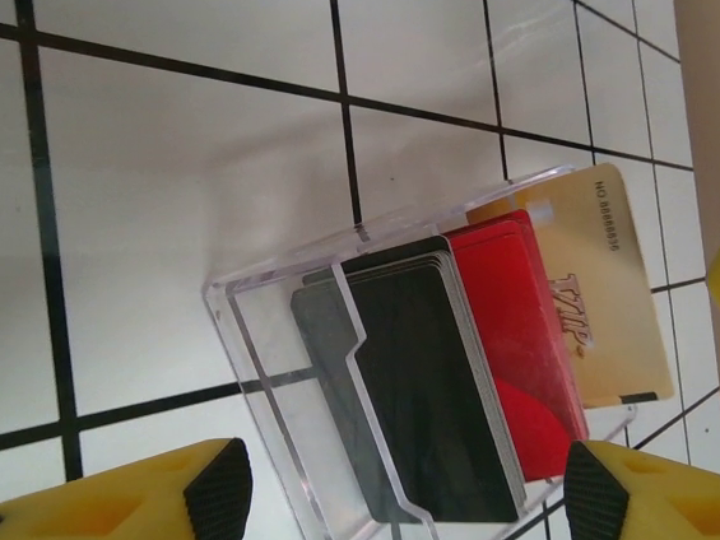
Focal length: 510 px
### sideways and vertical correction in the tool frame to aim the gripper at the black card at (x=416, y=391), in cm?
0.3 cm right, 2.2 cm down

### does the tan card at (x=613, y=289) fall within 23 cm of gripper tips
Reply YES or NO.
YES

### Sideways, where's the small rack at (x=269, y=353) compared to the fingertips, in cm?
4.5 cm left

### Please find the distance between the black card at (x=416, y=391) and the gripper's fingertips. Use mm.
52 mm

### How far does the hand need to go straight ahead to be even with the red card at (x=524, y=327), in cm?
6.8 cm

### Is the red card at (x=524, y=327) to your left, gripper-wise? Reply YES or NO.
NO

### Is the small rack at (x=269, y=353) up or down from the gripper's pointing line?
down

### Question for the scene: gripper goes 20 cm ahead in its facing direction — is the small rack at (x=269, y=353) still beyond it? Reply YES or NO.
NO

